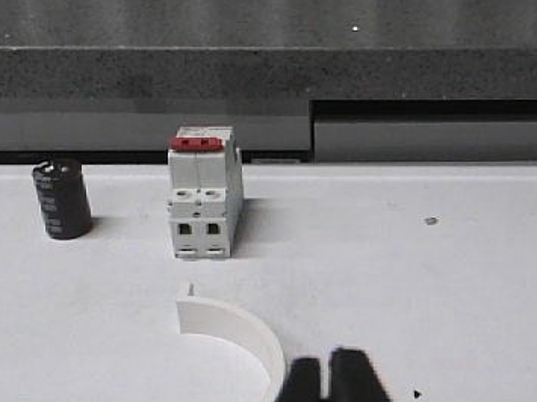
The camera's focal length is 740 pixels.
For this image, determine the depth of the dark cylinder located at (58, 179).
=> 47 centimeters
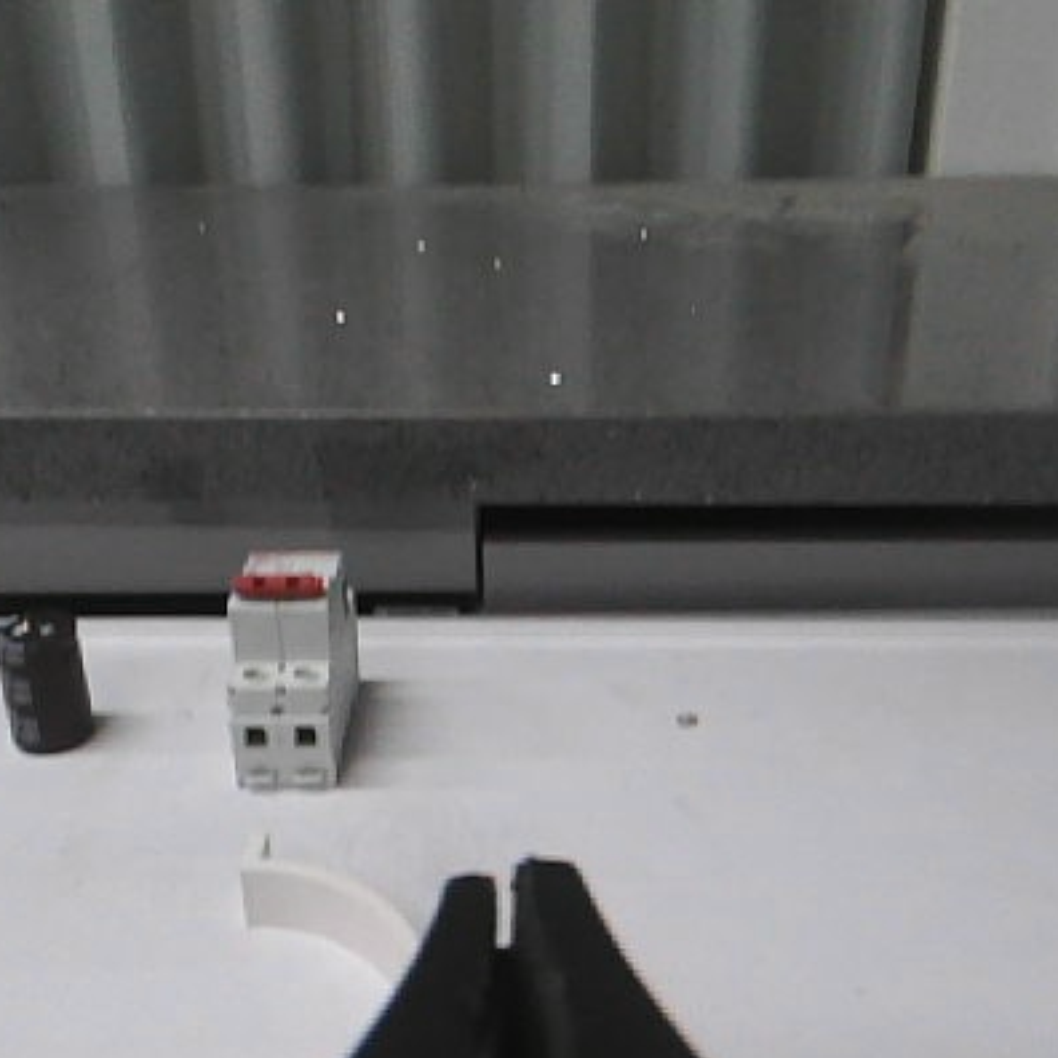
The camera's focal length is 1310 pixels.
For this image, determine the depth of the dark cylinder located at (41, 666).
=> 48 centimeters
